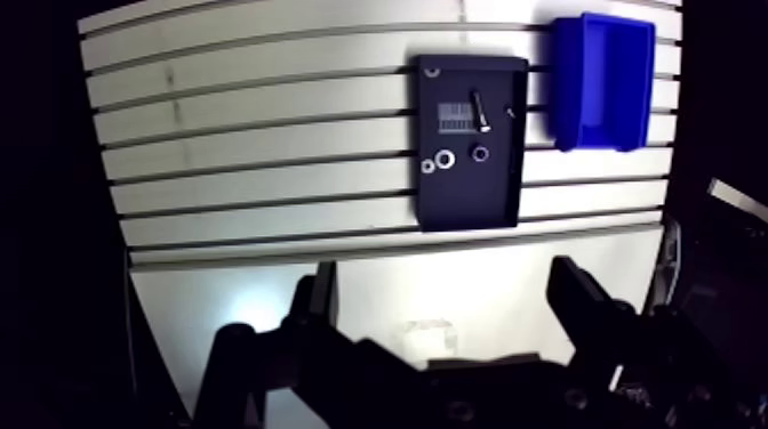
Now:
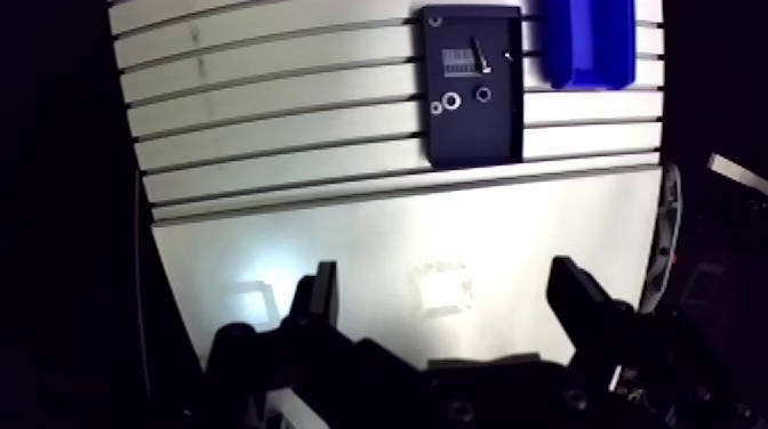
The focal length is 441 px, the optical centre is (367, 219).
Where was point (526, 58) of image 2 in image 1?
[530, 113]
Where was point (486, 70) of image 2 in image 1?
[485, 128]
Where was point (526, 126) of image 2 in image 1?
[524, 185]
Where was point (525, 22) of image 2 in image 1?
[531, 73]
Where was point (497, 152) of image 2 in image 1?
[491, 212]
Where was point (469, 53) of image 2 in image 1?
[467, 107]
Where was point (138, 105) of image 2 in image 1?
[113, 147]
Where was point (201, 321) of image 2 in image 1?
[184, 360]
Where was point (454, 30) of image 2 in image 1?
[452, 81]
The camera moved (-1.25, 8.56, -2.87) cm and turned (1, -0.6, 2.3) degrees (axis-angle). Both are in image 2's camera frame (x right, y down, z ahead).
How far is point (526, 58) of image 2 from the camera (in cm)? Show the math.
Match in image 1: (530, 113)
Lens distortion: too large to triangulate
Depth ≈ 53.2 cm
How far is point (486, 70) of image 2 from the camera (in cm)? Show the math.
Match in image 1: (485, 128)
Lens distortion: too large to triangulate
Depth ≈ 51.4 cm
